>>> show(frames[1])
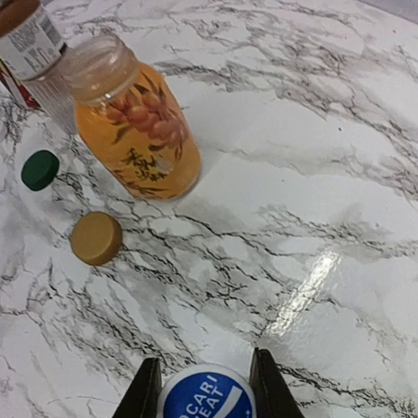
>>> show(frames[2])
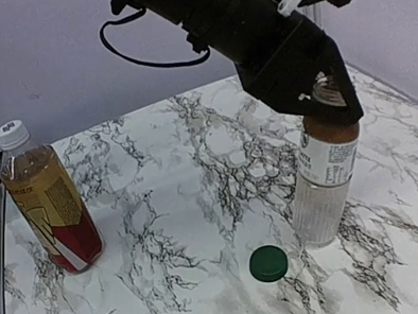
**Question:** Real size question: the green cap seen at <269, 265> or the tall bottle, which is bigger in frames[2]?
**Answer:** The tall bottle

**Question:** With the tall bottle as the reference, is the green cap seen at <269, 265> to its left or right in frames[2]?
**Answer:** Right

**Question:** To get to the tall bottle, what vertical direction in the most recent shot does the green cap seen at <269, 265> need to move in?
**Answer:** Up

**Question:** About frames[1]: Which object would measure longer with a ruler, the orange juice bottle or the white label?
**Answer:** The orange juice bottle

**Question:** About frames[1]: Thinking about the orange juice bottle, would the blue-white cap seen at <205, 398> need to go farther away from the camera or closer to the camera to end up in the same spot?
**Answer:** Farther

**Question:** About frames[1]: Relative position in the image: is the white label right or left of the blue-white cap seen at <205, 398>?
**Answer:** Left

